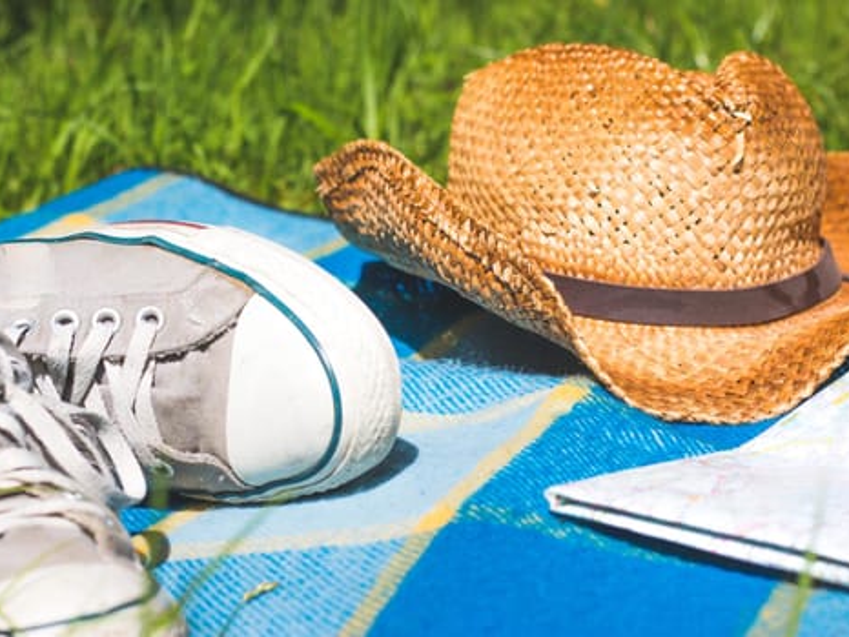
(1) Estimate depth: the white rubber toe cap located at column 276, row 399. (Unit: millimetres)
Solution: Close to 910 millimetres.
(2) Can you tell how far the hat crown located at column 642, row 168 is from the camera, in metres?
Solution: The camera is 1.048 metres from the hat crown located at column 642, row 168.
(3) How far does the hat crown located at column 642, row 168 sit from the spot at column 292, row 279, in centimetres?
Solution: roughly 19.4 centimetres
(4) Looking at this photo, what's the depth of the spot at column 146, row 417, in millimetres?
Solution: 928 millimetres from the camera.
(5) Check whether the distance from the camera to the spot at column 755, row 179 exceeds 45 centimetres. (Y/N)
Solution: Y
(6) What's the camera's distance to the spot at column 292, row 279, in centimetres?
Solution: The depth is 94.3 centimetres.
